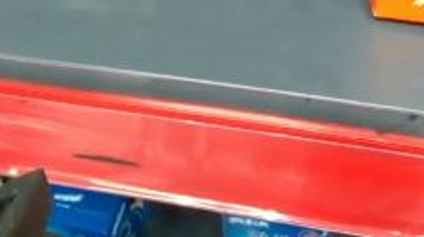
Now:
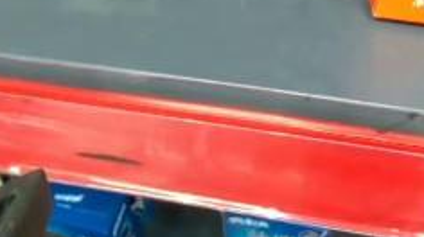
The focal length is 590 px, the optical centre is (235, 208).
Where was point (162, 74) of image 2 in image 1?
[160, 74]
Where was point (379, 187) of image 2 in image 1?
[380, 189]
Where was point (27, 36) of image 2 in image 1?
[24, 36]
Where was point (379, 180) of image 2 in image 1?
[380, 182]
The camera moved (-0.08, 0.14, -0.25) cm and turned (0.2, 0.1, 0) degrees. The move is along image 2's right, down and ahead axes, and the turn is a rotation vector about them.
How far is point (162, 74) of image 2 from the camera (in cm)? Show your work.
Same point in image 1: (160, 74)
Lens distortion: small
With the camera's turn undone = (160, 74) rotated by (-0.2, -0.1, 0) degrees = (159, 76)
Shift in x = 159 − 162 = -3 px, too small to triangulate
Estimated depth ≈ 21.7 cm
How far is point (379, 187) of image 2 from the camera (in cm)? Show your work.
Same point in image 1: (380, 189)
Lens distortion: small
With the camera's turn undone = (380, 189) rotated by (-0.2, -0.1, 0) degrees = (379, 191)
Shift in y = 191 − 187 = 4 px, too small to triangulate
Estimated depth ≈ 21.2 cm
